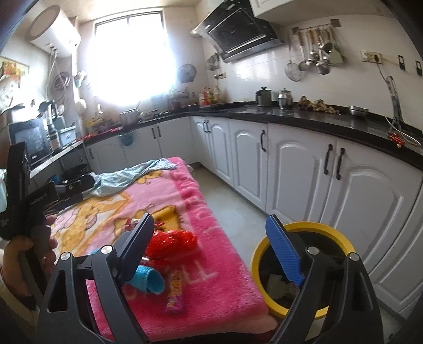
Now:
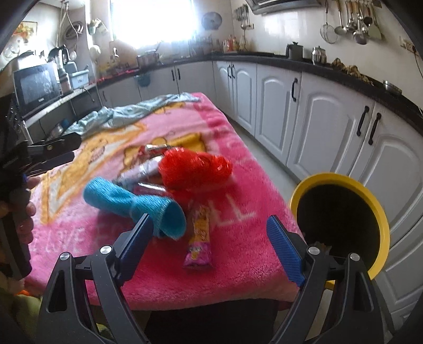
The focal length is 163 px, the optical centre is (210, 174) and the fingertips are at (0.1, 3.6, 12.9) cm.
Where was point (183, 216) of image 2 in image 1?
[162, 279]
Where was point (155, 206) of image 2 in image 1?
[141, 273]
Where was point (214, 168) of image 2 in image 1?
[182, 242]
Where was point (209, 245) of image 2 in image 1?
[182, 297]
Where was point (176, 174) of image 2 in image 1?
[154, 251]
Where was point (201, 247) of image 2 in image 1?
[176, 298]
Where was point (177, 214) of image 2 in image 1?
[157, 278]
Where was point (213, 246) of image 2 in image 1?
[184, 298]
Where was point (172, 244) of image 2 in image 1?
[156, 297]
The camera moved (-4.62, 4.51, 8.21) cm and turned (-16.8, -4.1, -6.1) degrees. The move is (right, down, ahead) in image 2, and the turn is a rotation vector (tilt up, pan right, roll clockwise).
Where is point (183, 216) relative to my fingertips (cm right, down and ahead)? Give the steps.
In image 1: (162, 279)
Lens distortion: too large to triangulate
Depth ≈ 18.9 cm
Right of the camera ≈ -3.2 cm
Down from the camera ≈ 5.1 cm
Offset = (right, down, depth) - fingertips = (-3.2, 5.1, 18.9) - (0.1, 3.6, 12.9) = (-3.3, 1.5, 6.0) cm
Is that point where the fingertips would close? no
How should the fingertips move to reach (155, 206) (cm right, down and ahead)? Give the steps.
In image 1: (141, 273)
Lens distortion: too large to triangulate
Depth ≈ 17.6 cm
Right of the camera ≈ -6.3 cm
Down from the camera ≈ 3.7 cm
Offset = (right, down, depth) - fingertips = (-6.3, 3.7, 17.6) - (0.1, 3.6, 12.9) = (-6.4, 0.1, 4.7) cm
Is that point where the fingertips would close? no
